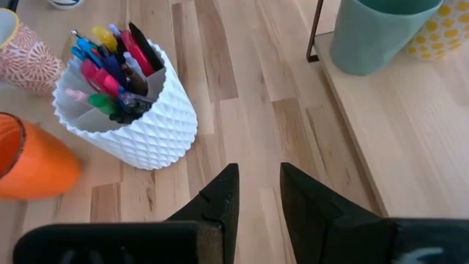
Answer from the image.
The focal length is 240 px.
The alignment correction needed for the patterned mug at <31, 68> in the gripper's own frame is 30.5cm left and 2.3cm up.
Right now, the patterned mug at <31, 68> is 39.3cm from the gripper tips.
